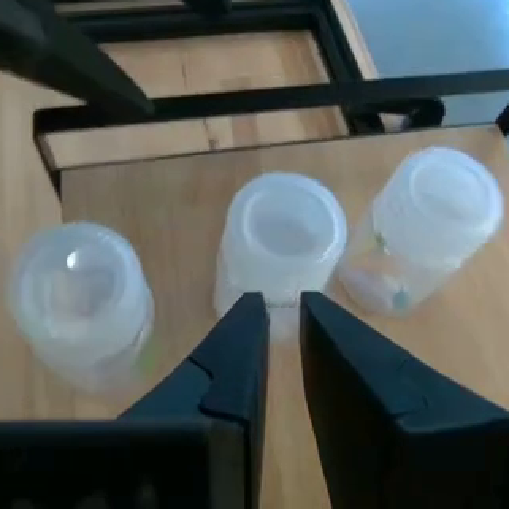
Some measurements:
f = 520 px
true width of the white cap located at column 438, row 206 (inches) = 1.3
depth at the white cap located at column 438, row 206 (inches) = 5.9
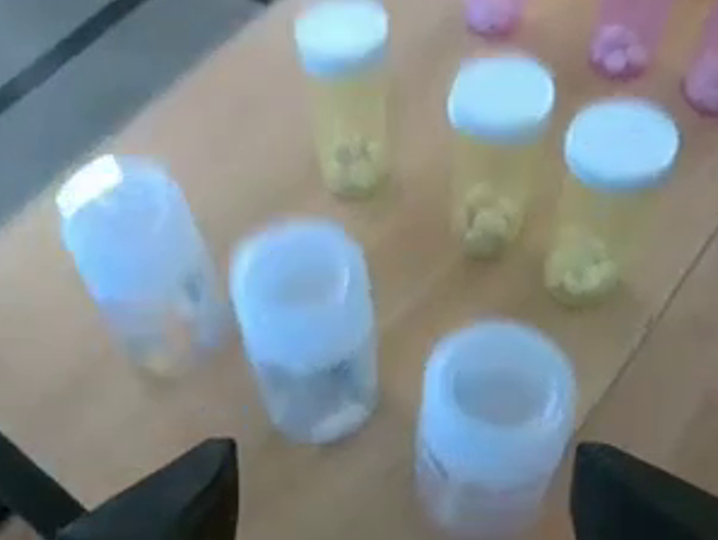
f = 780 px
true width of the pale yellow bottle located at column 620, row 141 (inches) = 1.0
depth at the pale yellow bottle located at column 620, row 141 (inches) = 7.7
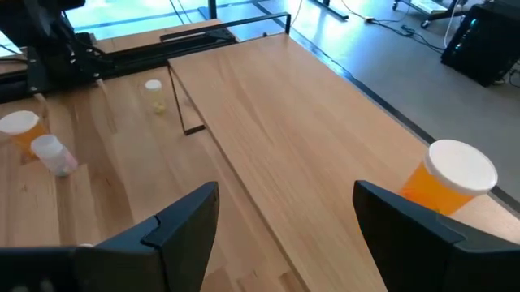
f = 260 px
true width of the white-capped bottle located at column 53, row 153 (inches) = 1.5
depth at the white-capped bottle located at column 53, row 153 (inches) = 14.3
